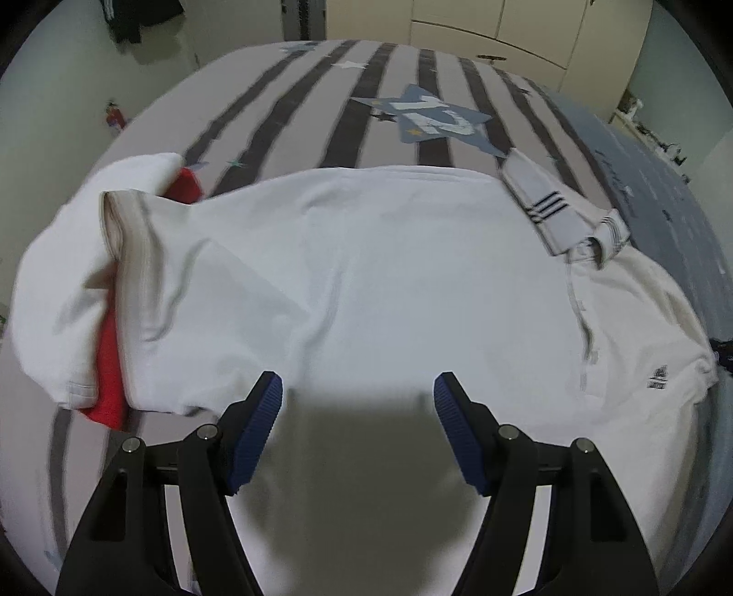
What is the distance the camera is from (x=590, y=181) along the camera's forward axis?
33.3 centimetres

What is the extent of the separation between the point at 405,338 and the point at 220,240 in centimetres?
18.2

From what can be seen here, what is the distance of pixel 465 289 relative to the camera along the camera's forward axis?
21.9 centimetres

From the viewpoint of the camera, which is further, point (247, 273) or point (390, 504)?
point (247, 273)

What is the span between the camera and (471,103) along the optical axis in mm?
398

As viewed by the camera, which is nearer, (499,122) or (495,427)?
(495,427)

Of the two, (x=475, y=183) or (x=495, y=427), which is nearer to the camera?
(x=495, y=427)

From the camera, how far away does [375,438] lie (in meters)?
0.168

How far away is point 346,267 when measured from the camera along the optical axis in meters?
0.223

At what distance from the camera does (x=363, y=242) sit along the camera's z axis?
0.235 metres

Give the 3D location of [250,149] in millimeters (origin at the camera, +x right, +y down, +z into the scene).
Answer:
(-145, -195, 306)

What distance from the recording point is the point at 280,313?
20.3 centimetres

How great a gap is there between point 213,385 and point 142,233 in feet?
0.463

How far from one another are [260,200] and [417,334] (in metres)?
0.197

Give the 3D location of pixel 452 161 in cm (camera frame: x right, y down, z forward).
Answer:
(11.2, -17.2, 30.6)

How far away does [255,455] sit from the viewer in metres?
0.081

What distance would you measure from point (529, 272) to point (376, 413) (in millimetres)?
186
